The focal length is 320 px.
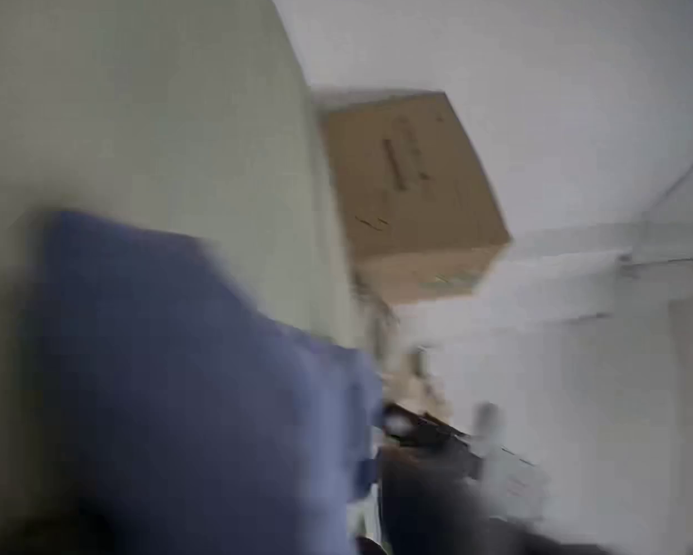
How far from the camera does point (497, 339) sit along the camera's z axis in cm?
373.9

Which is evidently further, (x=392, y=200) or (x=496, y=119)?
(x=496, y=119)

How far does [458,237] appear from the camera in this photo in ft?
2.950

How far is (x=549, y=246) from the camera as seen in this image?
210.8cm

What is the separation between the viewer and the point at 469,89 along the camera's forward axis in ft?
3.362

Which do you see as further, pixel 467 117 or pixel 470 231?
pixel 467 117

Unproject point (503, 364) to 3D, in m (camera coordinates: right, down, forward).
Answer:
(2.007, 0.997, 3.629)

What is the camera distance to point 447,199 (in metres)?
0.930

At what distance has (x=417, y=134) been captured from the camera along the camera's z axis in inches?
39.36

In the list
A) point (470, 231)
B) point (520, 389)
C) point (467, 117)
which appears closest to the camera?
point (470, 231)

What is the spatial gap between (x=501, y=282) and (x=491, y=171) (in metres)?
1.425

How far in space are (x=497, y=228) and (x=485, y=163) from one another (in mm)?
691

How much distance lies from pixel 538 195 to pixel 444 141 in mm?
1030

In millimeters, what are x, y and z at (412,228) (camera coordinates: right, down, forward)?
(195, -145, 920)

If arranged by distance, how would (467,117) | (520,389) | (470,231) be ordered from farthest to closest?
(520,389), (467,117), (470,231)

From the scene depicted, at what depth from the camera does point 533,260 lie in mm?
2219

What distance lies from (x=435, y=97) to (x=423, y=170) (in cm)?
34.5

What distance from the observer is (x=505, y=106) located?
1093 millimetres

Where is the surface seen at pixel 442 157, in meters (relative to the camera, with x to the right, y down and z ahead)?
(0.316, -0.382, 0.964)

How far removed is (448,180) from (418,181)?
9.5 cm

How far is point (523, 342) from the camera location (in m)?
3.650

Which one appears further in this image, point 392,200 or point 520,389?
point 520,389

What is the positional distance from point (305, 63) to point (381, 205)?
52.0 centimetres
